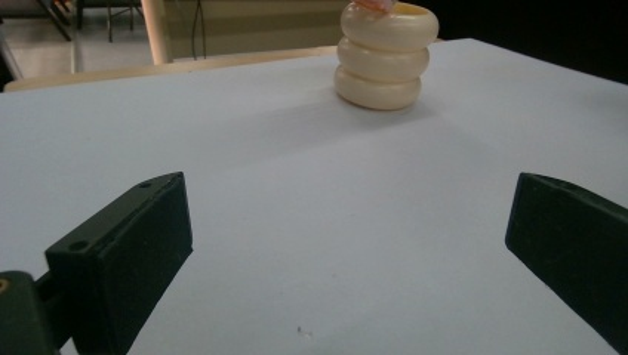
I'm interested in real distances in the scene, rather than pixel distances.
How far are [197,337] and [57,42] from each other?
131.08 inches

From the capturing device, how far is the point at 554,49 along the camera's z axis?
112.8 centimetres

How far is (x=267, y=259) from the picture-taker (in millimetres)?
194

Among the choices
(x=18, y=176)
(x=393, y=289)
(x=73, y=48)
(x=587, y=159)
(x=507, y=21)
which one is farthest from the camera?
(x=73, y=48)

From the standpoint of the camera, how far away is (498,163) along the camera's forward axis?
11.80 inches

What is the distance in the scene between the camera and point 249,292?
176mm

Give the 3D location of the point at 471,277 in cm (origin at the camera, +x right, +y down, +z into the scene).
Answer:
(9.6, 6.1, 19.5)

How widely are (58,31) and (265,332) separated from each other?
3644 mm

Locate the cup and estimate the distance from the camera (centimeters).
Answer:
[385,59], 32.6 centimeters

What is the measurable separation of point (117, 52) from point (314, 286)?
2.886 metres

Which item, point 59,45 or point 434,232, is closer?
point 434,232

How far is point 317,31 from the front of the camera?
1.780 m

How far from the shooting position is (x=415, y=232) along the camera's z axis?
22.1 centimetres

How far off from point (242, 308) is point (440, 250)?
0.424 ft

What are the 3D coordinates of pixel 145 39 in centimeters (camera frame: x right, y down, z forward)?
(-144.0, -118.9, 273.7)

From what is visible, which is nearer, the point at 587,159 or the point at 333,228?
the point at 333,228

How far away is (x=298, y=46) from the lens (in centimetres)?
177.3

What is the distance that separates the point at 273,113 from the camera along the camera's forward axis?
13.67 inches
